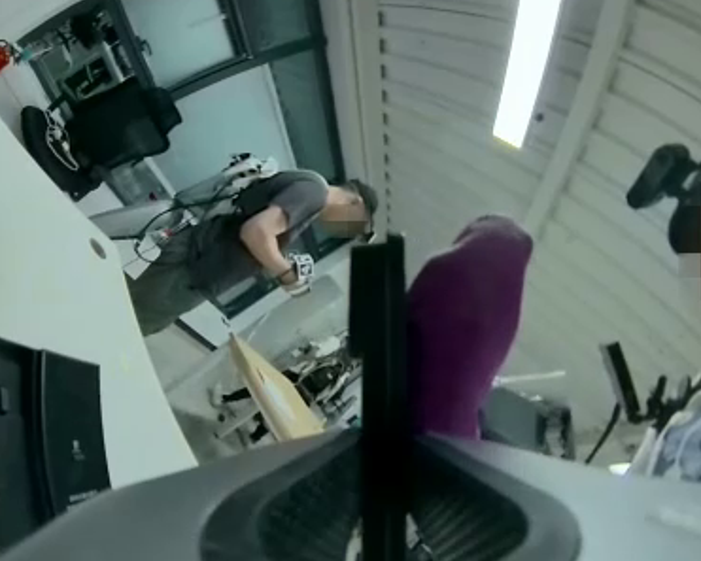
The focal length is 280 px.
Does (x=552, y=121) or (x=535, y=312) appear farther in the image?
(x=535, y=312)

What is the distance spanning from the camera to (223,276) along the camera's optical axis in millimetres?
1044

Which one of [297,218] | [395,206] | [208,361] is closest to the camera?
[297,218]

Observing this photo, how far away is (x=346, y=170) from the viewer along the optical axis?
10.621ft

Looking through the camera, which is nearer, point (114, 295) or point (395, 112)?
point (114, 295)

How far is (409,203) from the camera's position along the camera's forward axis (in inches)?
120.13

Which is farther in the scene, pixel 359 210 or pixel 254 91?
pixel 254 91

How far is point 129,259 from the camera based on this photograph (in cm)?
209.9

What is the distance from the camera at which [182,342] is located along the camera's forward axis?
8.364 feet

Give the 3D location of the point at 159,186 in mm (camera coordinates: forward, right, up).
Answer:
(2130, -1604, 798)

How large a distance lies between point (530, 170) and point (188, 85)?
2474 mm

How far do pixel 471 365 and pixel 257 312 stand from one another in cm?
369.5

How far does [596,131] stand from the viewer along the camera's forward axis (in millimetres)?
1132

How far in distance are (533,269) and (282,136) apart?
2.545 m

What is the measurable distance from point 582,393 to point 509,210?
198.6 cm

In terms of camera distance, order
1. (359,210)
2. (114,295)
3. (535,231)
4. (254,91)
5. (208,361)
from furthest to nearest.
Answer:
1. (254,91)
2. (535,231)
3. (208,361)
4. (359,210)
5. (114,295)

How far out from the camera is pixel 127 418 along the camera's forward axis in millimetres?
324

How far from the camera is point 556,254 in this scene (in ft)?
5.870

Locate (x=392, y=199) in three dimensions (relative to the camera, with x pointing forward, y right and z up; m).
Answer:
(3.304, 0.486, 0.972)

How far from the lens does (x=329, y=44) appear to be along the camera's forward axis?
2116mm

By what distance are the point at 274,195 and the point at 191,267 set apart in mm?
409

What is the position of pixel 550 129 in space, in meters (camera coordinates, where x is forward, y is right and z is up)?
(1.363, 1.173, 0.922)

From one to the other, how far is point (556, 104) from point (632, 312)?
1462mm
